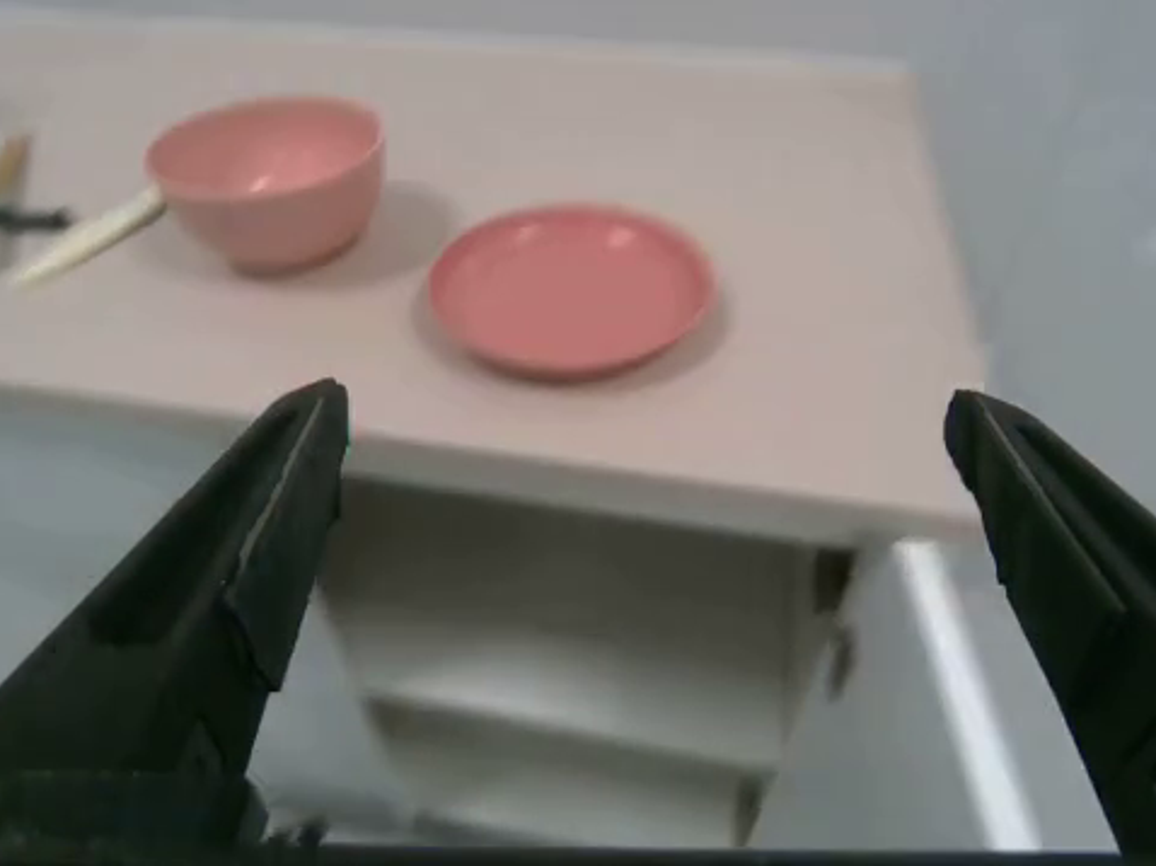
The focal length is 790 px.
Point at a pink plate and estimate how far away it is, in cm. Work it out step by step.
Position in the image: (574, 286)
Edge pixels: (431, 292), (712, 292)
Apparent size = 712 - 431 = 281 px
Actual size: about 16.7 cm
Distance from the camera = focal length * actual size / apparent size = 790 * 16.7 / 281 = 47.0 cm
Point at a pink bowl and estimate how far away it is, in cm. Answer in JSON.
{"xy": [267, 165], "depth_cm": 55.6}
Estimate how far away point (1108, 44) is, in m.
0.74
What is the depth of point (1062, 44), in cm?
75.1
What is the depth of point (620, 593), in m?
0.76
